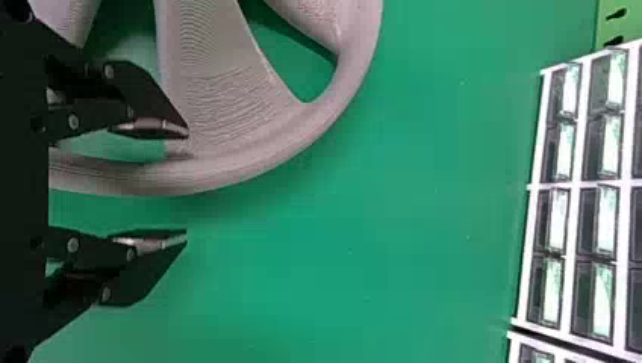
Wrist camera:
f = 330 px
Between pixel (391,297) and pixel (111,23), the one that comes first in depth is pixel (111,23).
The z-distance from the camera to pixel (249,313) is 22.3 cm.
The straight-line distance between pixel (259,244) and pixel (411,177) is 15.5 cm.
